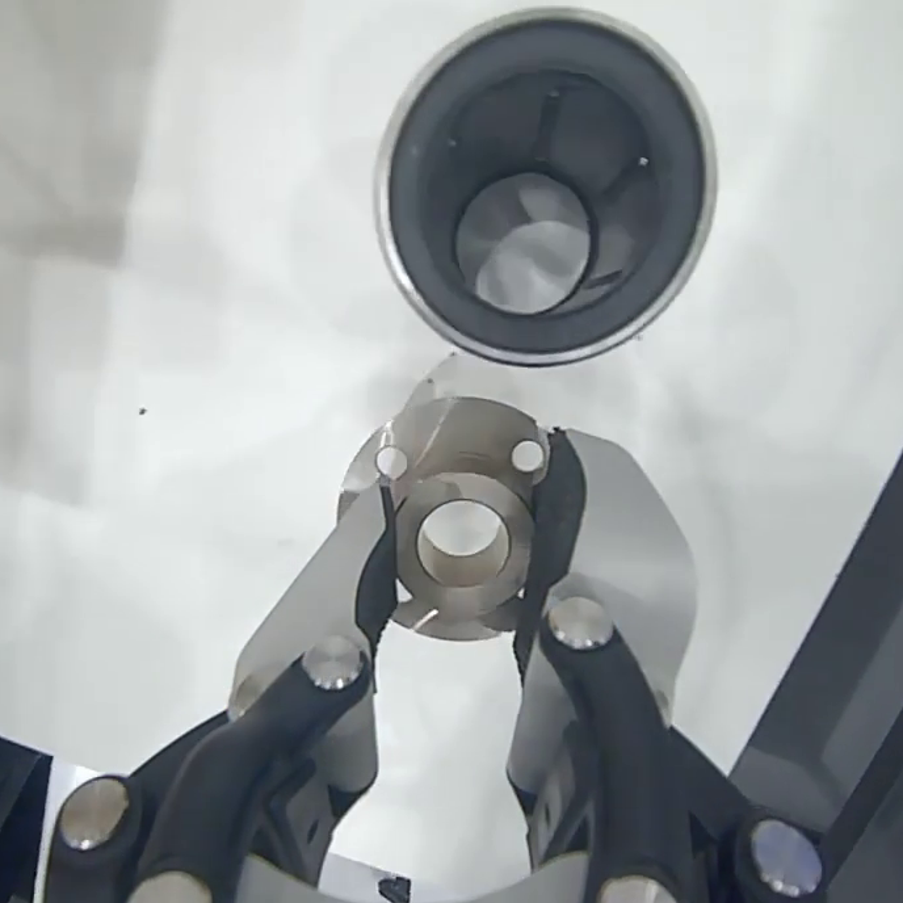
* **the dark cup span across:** 5.2 centimeters
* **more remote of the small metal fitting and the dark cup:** the small metal fitting
